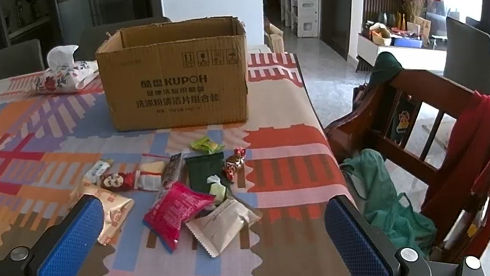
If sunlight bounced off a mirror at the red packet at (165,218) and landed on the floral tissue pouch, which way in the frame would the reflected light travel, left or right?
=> left
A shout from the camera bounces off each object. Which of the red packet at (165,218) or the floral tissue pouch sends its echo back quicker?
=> the red packet
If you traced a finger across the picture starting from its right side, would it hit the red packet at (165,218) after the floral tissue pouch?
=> no
